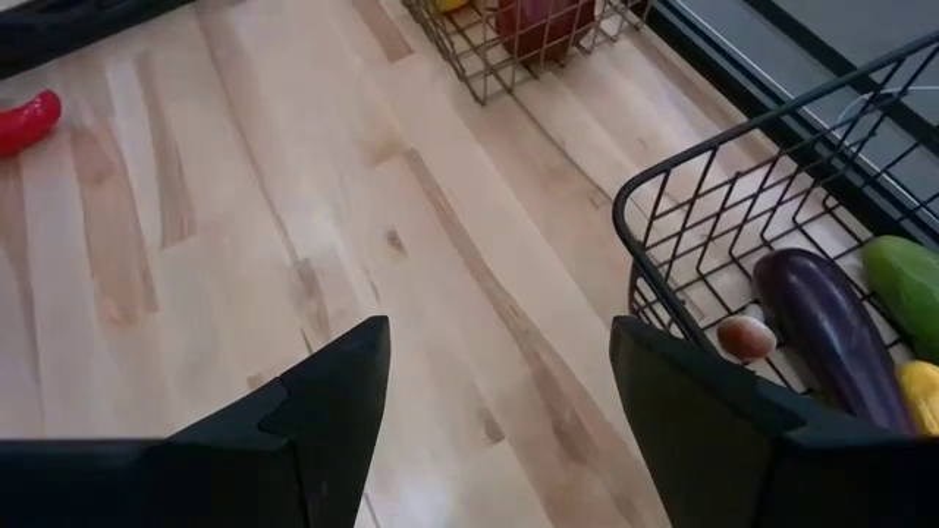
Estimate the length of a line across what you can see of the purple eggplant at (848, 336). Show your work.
Physical span ≈ 3.9 cm
Edges: (809, 366), (872, 320)
Span in the image = √((872 − 809)² + (366 − 320)²) = 78 px
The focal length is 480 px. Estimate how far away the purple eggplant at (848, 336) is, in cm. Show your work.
Depth = focal length × physical span ÷ span in the image = 480 × 3.9 ÷ 78 = 24.0 cm
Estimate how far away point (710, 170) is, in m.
0.340
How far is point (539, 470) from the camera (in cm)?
26.9
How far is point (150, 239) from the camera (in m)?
0.365
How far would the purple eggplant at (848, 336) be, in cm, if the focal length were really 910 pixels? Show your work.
Depth = focal length × physical span ÷ span in the image = 910 × 3.9 ÷ 78 = 45.5 cm
